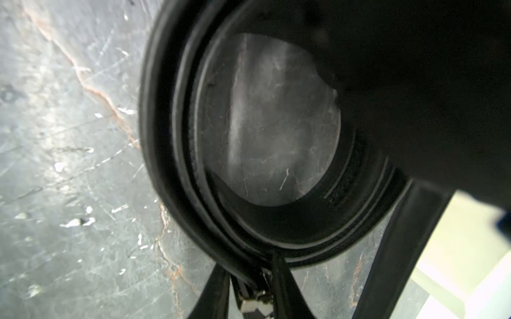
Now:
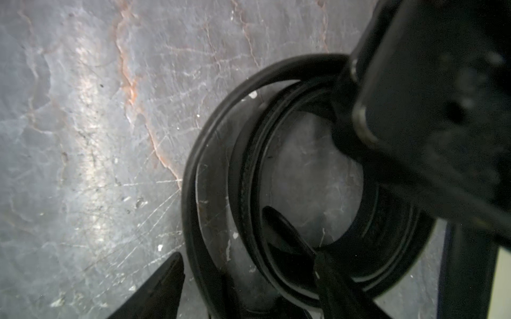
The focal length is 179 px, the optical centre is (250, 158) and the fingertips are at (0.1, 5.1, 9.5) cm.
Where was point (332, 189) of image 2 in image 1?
[304, 124]
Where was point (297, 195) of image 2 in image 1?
[261, 124]
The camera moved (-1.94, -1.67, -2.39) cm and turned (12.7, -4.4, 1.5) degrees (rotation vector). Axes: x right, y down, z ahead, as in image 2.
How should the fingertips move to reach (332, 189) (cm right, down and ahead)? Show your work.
Match in image 1: (304, 124)
Lens distortion: small, but non-square pixels can throw off triangulation
Depth ≈ 14.3 cm
Right of the camera ≈ 6.5 cm
Down from the camera ≈ 2.3 cm
Offset = (right, down, depth) - fingertips = (6.5, 2.3, 14.3) - (0.1, 5.1, 9.5) = (6.4, -2.8, 4.8) cm
Would the fingertips close on that exact spot? no
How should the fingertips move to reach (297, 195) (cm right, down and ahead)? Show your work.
Match in image 1: (261, 124)
Lens distortion: small, but non-square pixels can throw off triangulation
Depth ≈ 13.9 cm
Right of the camera ≈ 3.6 cm
Down from the camera ≈ 2.6 cm
Offset = (right, down, depth) - fingertips = (3.6, 2.6, 13.9) - (0.1, 5.1, 9.5) = (3.5, -2.5, 4.4) cm
Would the fingertips close on that exact spot? no
